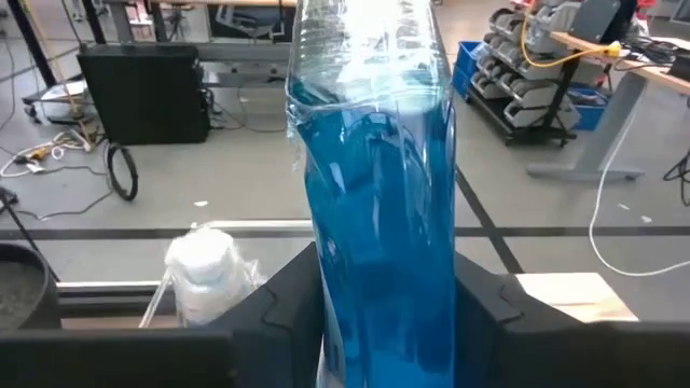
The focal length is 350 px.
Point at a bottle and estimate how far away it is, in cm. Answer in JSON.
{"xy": [372, 114], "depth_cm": 7.0}
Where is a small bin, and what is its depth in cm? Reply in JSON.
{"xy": [590, 112], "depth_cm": 260.9}
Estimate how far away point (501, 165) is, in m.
2.271
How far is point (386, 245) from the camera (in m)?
0.071
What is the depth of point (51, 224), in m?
1.626
